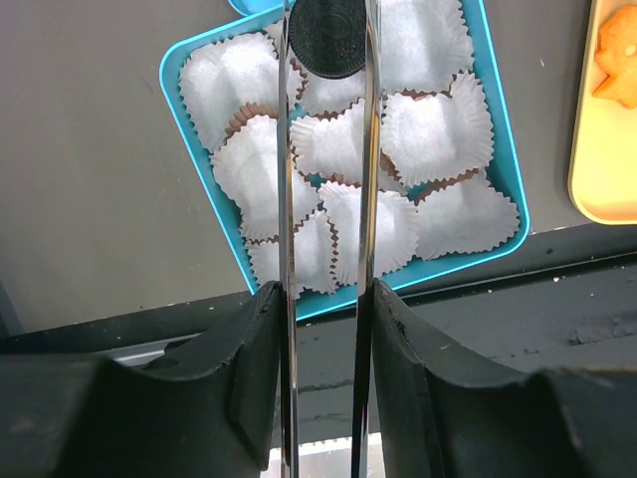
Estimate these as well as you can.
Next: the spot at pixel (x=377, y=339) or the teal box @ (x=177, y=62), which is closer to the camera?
The closer one is the spot at pixel (x=377, y=339).
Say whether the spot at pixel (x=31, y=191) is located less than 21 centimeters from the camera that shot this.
No.
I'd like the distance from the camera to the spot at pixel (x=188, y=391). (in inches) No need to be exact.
The camera is 2 inches from the spot at pixel (x=188, y=391).
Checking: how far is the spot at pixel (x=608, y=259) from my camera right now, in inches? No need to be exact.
Somewhere near 12 inches.
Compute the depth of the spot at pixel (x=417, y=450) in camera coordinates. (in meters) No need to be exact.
0.07 meters, roughly.
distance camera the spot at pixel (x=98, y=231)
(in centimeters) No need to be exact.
30 centimeters.
